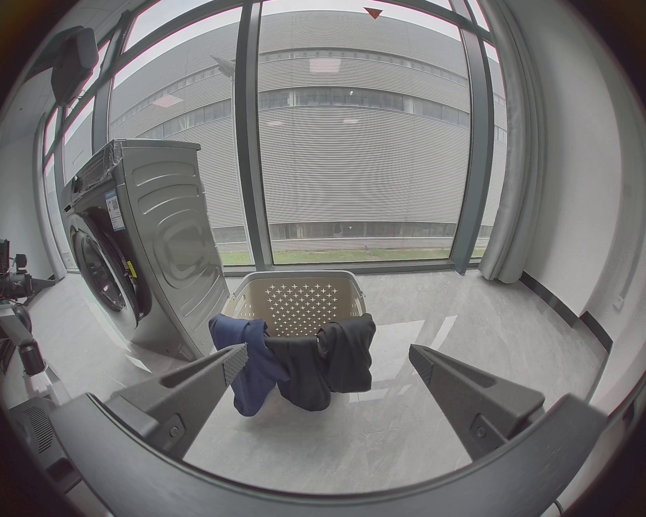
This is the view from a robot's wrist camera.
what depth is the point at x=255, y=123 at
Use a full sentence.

Along the camera's viewing axis, the point at x=255, y=123 is 813 millimetres out.

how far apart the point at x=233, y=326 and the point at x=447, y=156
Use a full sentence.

The distance from the point at x=233, y=326 to the point at x=447, y=156 is 1468 millimetres.

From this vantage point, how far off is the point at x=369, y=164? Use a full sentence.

From the look of it, the point at x=369, y=164 is 978 millimetres from the camera.

